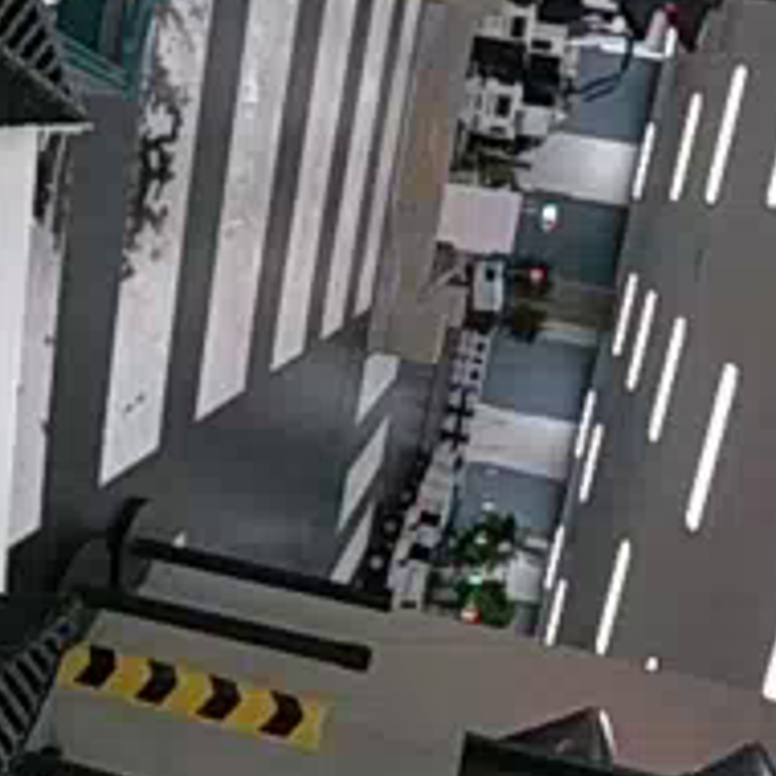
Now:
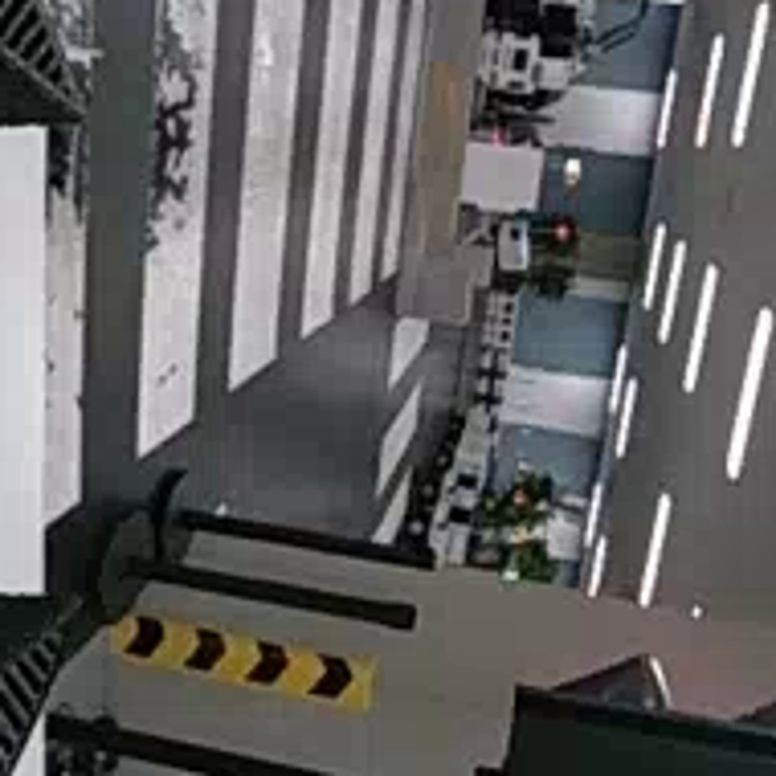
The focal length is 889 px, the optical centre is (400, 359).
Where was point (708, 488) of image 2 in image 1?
[668, 537]
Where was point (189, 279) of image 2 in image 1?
[163, 308]
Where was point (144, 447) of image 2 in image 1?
[107, 474]
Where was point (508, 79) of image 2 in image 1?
[490, 124]
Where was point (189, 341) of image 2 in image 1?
[159, 369]
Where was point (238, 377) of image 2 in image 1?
[206, 407]
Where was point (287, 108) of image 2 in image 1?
[270, 145]
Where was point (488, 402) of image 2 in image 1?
[454, 440]
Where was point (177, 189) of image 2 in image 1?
[155, 221]
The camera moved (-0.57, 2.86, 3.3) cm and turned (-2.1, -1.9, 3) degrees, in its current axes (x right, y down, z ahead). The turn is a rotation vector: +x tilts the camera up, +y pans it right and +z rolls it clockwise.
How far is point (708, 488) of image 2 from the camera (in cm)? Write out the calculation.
Same point in image 1: (668, 537)
Lens distortion: small
Without the rotation = (668, 537) rotated by (2.1, 1.9, -3) degrees = (707, 490)
Parallax in y = 490 - 488 = 2 px, too small to triangulate
Depth by eye ≈ 712.9 cm
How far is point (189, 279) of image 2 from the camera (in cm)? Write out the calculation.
Same point in image 1: (163, 308)
Lens distortion: small
Without the rotation = (163, 308) rotated by (2.1, 1.9, -3) degrees = (191, 287)
Parallax in y = 287 - 279 = 8 px, too small to triangulate
Depth by eye ≈ 281.3 cm
